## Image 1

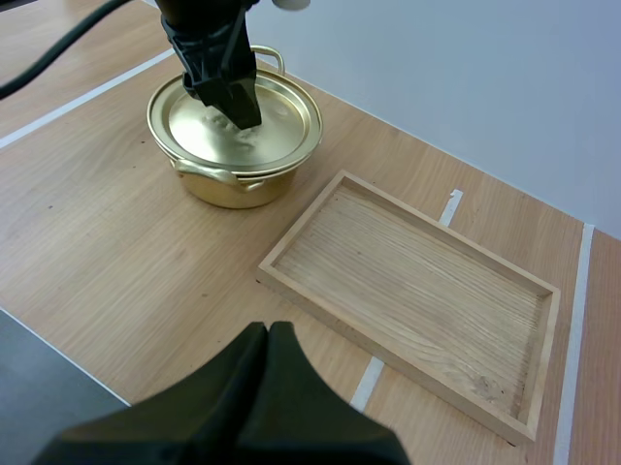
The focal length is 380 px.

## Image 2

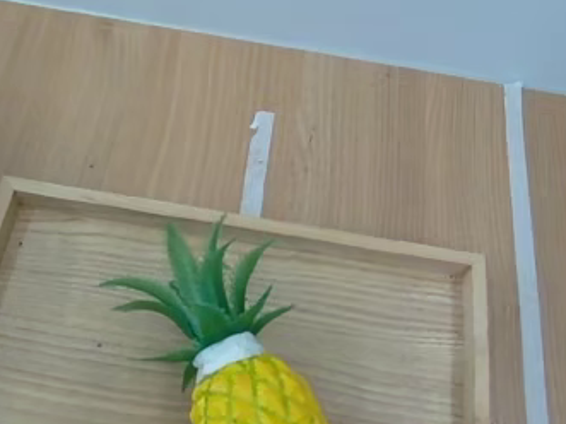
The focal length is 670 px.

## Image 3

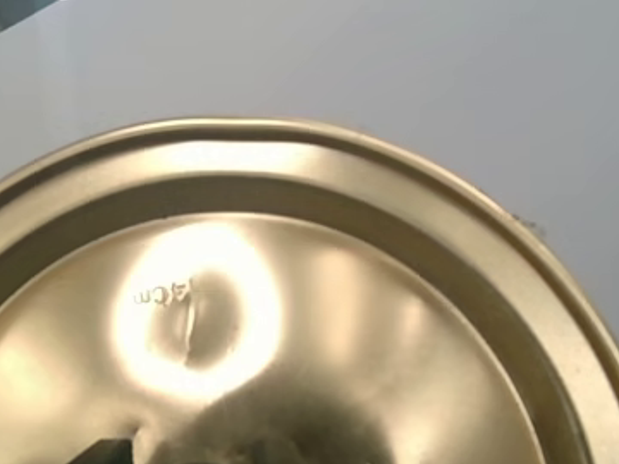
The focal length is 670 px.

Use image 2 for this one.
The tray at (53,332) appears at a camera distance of 13 inches.
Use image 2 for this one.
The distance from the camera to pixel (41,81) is 17 inches.
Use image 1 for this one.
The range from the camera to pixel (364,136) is 20 inches.
